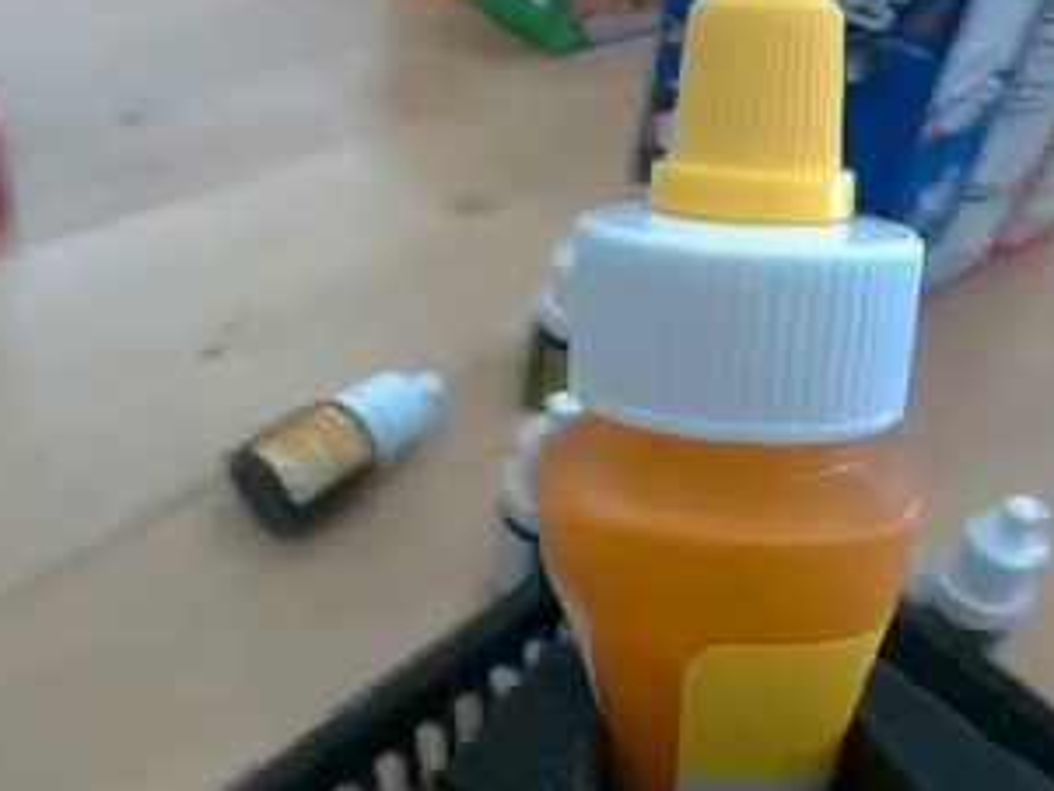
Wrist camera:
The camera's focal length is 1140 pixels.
If you stood in front of the camera looking at it, would the orange-yellow squeeze bottle at [730, 498] be on your right?
=> no
If you subtract the horizontal image position of the small bottle at [320, 453] from that of the orange-yellow squeeze bottle at [730, 498], measured from the left edge, is the result positive?
=> yes
Does the small bottle at [320, 453] appear somewhere other than right of the photo's centre?
=> yes
